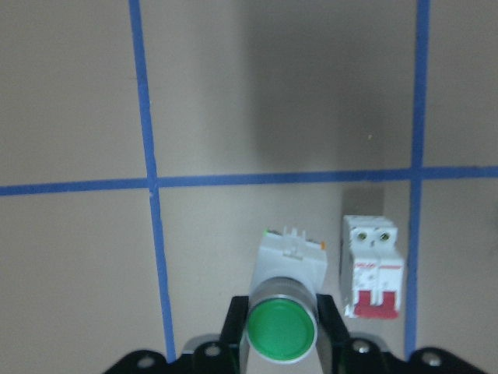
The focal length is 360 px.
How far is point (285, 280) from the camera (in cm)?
15.3
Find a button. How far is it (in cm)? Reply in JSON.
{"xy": [292, 261], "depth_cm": 16.5}
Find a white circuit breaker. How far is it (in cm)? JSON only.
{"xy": [374, 269], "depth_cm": 26.5}
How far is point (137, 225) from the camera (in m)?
0.349
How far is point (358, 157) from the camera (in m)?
0.317
